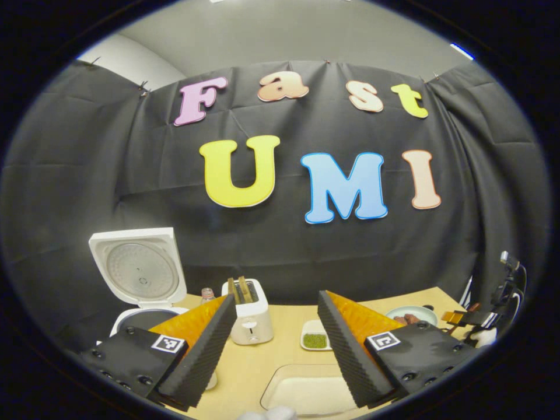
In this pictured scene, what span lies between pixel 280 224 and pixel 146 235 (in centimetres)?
52.3

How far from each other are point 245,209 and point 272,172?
0.208 meters

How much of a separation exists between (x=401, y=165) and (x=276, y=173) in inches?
23.20

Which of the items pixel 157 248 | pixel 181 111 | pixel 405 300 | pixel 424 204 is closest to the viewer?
pixel 157 248

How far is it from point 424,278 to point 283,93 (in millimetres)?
1308

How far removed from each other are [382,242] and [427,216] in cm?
29.4

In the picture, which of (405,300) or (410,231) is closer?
(405,300)

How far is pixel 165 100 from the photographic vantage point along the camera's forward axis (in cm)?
78.2

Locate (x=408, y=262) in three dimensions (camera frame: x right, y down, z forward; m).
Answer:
(0.632, 0.290, 0.718)

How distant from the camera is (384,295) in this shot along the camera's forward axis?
2.435 ft

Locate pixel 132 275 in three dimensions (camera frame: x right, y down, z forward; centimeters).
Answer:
(-40.8, 20.6, 36.4)

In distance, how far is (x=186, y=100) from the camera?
2.549 ft

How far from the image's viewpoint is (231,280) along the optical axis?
0.593 meters

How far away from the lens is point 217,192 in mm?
772

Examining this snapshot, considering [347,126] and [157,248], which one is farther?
[347,126]

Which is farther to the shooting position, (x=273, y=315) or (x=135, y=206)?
(x=135, y=206)

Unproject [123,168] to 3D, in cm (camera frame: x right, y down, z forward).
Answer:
(-89.7, -27.4, 76.3)

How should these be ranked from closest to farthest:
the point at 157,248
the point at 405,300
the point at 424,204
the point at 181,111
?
the point at 157,248 < the point at 405,300 < the point at 424,204 < the point at 181,111

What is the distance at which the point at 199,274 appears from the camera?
79.8cm

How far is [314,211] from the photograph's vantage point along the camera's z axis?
75.9 cm

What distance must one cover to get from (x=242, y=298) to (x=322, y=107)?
0.943 meters

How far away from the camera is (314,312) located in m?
0.631

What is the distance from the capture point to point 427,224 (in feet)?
2.302
